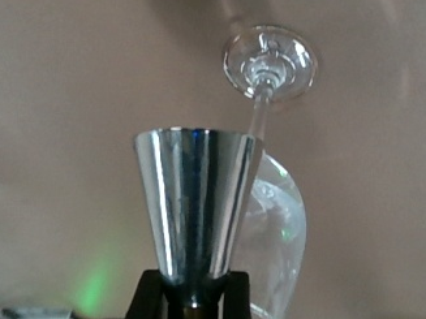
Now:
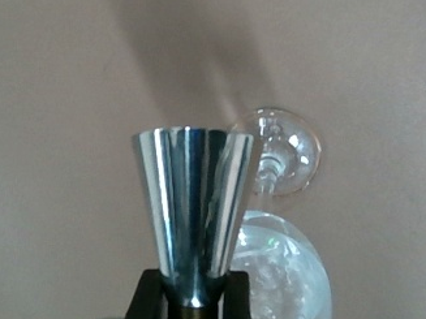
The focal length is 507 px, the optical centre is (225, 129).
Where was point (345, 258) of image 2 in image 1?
[339, 151]
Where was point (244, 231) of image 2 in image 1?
hidden
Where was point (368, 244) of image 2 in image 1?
[359, 141]
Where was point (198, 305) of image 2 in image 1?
moved
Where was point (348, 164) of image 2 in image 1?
[343, 76]
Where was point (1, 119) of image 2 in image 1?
[11, 28]
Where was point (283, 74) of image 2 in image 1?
out of view
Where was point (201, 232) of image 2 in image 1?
moved
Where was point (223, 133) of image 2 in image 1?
moved
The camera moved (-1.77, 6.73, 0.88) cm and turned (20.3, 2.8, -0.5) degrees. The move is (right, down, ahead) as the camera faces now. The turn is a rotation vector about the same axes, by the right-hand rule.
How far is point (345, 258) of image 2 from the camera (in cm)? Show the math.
Same point in image 1: (339, 151)
Lens distortion: small
Corrected for the turn = (339, 151) rotated by (-20.3, -2.8, 0.5) degrees = (320, 342)
Shift in y = 342 − 258 = 84 px
Pixels from centre = 342 − 129 = 213 px
Depth = (focal length × move down − pixels from centre × move ahead) ÷ shift = (507 × 6.73 − 213 × 0.88) ÷ 84 = (3412.11 − 187.44) ÷ 84 = 3224.67 ÷ 84 = 38.4 cm
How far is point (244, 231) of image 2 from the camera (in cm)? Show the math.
Same point in image 1: hidden, so can't triangulate
Depth by eye ≈ 25.5 cm
